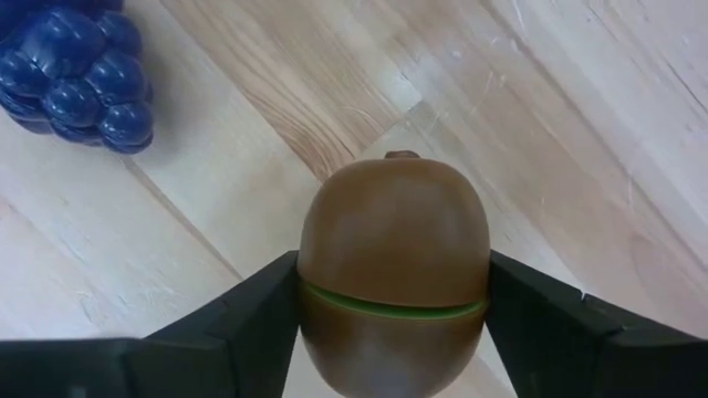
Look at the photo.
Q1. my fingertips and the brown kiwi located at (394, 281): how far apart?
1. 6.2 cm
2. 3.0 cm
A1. 2.

